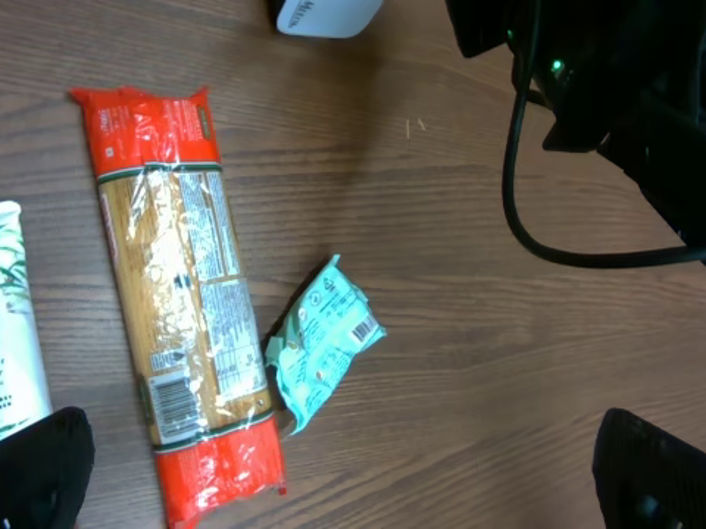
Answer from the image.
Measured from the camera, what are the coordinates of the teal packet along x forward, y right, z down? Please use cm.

(37.5, -0.3, 5.0)

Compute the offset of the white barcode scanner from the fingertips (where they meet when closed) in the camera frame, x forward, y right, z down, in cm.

(30.7, -1.8, -24.1)

